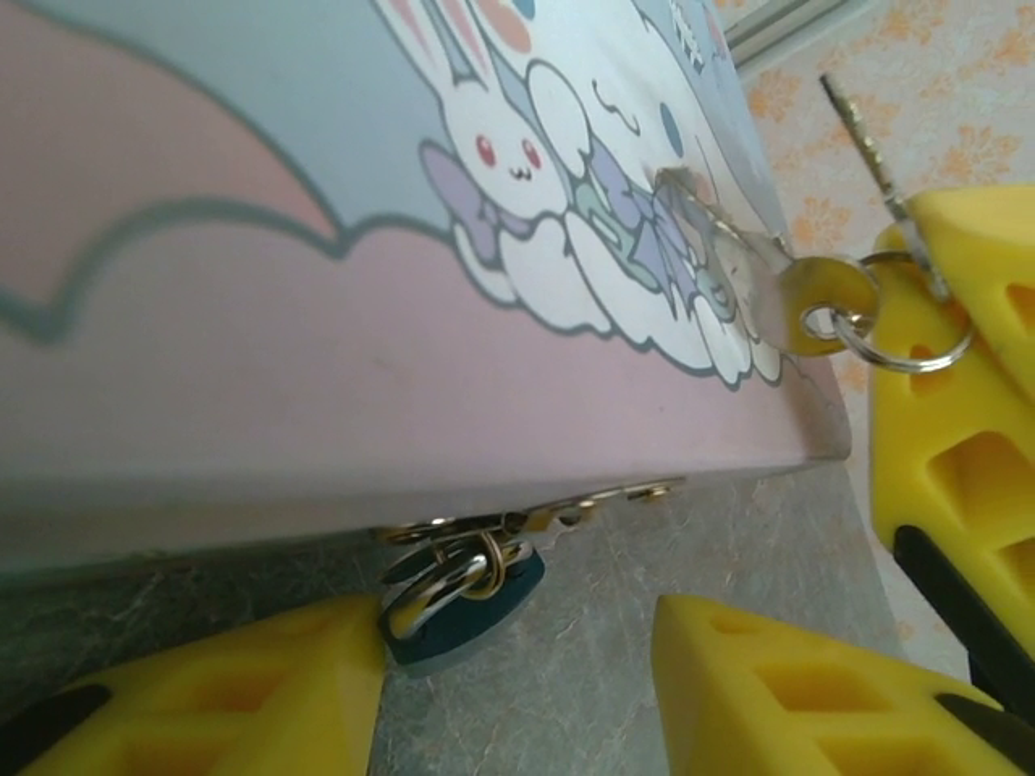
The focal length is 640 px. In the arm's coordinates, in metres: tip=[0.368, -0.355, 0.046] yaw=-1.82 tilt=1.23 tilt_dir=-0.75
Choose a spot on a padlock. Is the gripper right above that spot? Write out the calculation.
Padlock: at (464, 603)
Where the gripper would land: (369, 645)
Offset right in the image ≈ -0.011 m (measured in the arm's xy plane; from this camera angle, the point appears right of the landing spot)
Offset up in the image ≈ 0.001 m
Image right, in the arm's axes = (cos(yaw), sin(yaw)) = (cos(-1.82), sin(-1.82)) = (-0.247, -0.969)
Image up, in the arm's axes = (-sin(yaw), cos(yaw)) = (0.969, -0.247)
Move = offset right × image right + offset up × image up = -0.011 × (-0.247, -0.969) + 0.001 × (0.969, -0.247) = (0.004, 0.010) m
Target = tip + move = (0.368, -0.355) + (0.004, 0.010) = (0.372, -0.345) m
Distance to move = √(0.004² + 0.010²) = 0.011 m
Lined up (within 0.02 m)? 0.011 < 0.02, so yes
